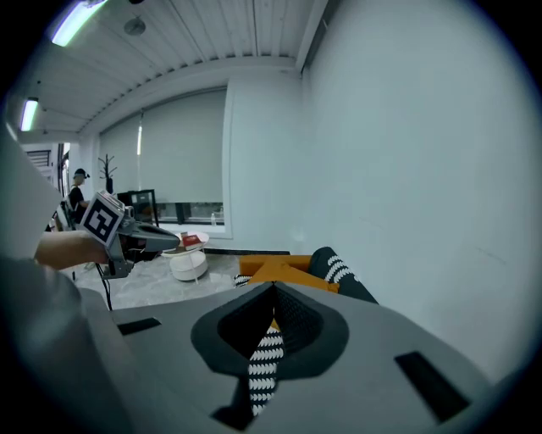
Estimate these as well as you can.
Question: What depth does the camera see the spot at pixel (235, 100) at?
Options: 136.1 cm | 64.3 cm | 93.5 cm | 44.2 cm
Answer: 136.1 cm

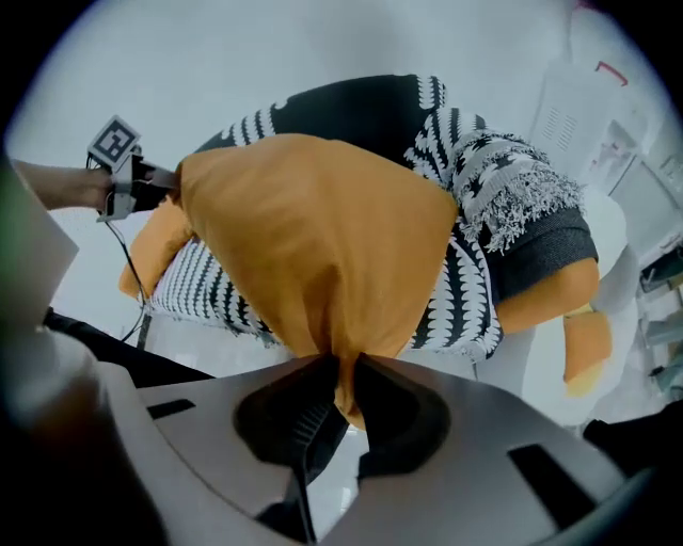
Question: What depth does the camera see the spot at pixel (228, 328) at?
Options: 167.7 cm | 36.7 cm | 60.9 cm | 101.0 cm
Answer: 36.7 cm

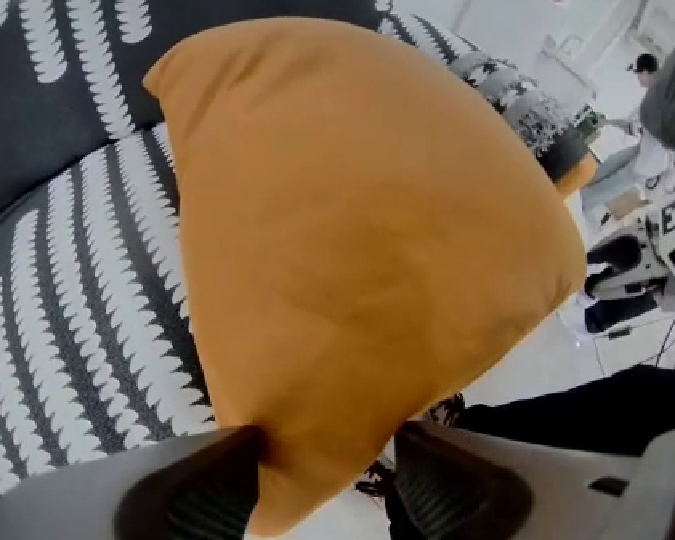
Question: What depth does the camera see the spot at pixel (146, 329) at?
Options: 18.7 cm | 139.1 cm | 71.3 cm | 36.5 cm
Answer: 18.7 cm

